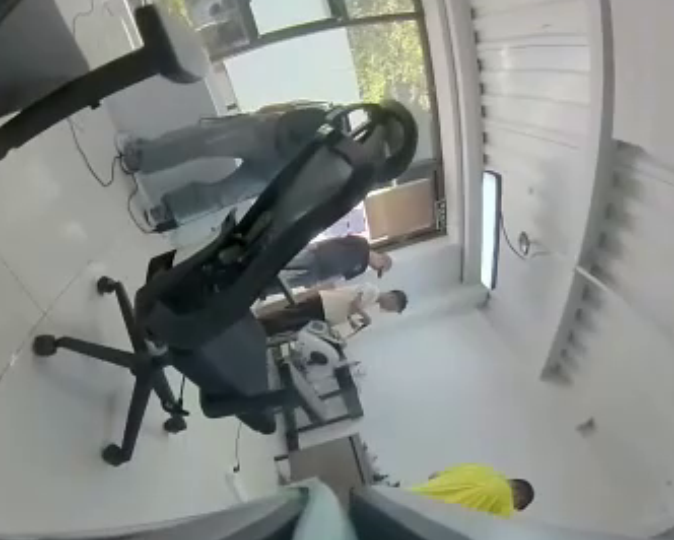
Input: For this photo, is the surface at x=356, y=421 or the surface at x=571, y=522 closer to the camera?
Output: the surface at x=571, y=522
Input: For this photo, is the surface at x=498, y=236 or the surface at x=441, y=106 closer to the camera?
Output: the surface at x=498, y=236
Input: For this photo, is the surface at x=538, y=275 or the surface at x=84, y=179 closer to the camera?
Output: the surface at x=84, y=179
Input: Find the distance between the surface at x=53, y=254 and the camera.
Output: about 4 feet
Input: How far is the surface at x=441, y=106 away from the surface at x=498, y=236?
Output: about 8 feet
